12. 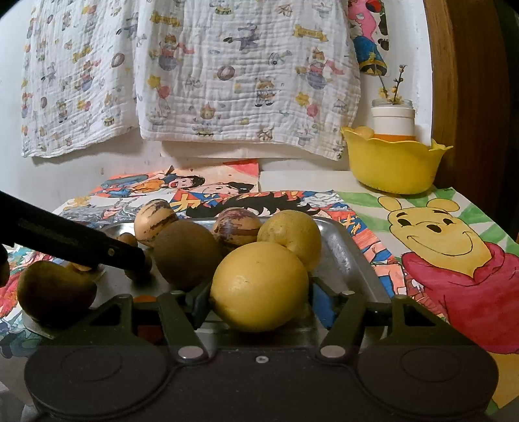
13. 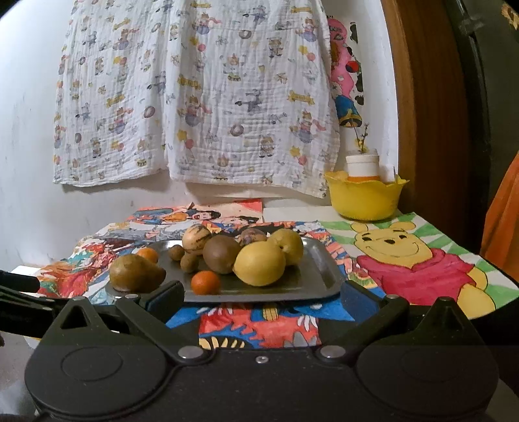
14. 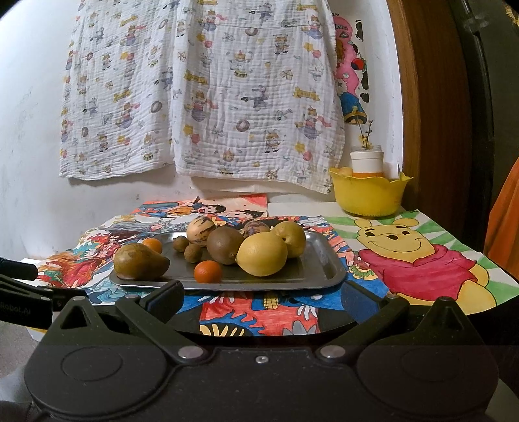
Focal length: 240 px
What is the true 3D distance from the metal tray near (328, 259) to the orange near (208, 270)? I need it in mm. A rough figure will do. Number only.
157

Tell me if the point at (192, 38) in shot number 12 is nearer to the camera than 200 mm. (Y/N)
N

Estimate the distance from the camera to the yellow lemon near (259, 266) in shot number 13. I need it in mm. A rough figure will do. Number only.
278

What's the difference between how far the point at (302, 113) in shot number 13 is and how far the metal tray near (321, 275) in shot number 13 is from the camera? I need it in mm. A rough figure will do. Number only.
278

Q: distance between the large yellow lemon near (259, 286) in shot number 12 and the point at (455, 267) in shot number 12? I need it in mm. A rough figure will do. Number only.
221

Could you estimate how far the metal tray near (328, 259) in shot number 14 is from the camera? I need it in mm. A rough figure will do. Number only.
315

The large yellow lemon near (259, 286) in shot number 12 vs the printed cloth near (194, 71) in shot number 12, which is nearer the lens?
large yellow lemon

